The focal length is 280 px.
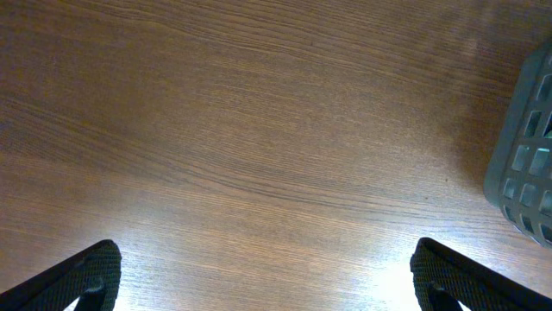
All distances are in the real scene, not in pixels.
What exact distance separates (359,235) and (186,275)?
226 mm

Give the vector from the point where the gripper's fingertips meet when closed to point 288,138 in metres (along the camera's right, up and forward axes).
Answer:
(0.015, 0.054, 0.234)

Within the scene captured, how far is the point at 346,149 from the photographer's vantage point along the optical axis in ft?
1.086

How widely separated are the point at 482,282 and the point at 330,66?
28.3 centimetres

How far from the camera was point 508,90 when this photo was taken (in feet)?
1.049

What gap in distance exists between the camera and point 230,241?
1.151 feet

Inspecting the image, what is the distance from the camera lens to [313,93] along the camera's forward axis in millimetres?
320

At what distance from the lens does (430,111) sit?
0.324m

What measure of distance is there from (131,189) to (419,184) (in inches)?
13.79

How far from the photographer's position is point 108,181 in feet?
1.108

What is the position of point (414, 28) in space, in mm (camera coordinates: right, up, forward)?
(153, 142, 309)

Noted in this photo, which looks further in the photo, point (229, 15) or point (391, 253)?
point (391, 253)

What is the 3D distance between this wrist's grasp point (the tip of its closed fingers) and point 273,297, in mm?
308

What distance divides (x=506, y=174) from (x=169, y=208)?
0.388 metres

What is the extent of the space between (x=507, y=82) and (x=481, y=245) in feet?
0.660

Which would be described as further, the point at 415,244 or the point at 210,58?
the point at 415,244

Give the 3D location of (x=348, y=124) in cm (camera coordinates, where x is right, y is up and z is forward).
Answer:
(8.3, 3.7, 32.6)

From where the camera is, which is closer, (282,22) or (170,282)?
(282,22)

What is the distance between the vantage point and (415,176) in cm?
33.7

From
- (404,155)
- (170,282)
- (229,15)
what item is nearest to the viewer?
(229,15)

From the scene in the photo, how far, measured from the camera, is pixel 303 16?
0.307m

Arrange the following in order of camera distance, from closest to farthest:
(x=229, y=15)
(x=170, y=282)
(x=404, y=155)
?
1. (x=229, y=15)
2. (x=404, y=155)
3. (x=170, y=282)

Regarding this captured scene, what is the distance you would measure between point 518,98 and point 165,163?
412mm

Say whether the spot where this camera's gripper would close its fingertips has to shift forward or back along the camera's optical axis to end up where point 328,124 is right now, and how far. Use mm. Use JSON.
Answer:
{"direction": "forward", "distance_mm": 231}

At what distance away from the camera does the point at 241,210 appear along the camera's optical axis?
344mm

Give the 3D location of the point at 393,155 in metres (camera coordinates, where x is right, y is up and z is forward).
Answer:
(0.139, 0.002, 0.332)

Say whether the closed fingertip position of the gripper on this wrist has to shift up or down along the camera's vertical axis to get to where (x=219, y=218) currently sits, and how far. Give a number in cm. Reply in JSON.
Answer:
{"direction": "down", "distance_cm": 4.3}
